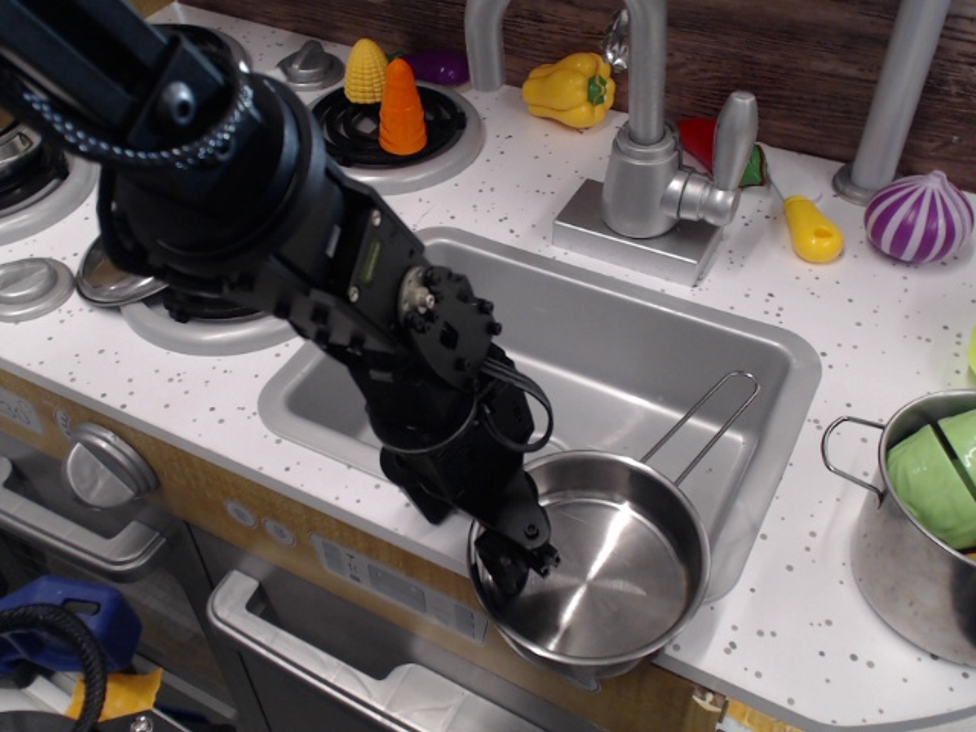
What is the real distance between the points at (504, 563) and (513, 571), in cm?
1.1
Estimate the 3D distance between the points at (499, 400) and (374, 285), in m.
0.102
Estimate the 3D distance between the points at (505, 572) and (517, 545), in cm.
1.4
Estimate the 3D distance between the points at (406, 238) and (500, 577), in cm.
16.5
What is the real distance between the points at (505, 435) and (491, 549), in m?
0.044
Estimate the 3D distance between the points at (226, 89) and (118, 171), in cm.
2.7
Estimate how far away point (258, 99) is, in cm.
19.2
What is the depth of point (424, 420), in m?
0.316
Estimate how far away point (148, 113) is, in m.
0.171
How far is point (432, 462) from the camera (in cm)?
33.3
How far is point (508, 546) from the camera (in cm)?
35.6
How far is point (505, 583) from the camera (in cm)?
37.6
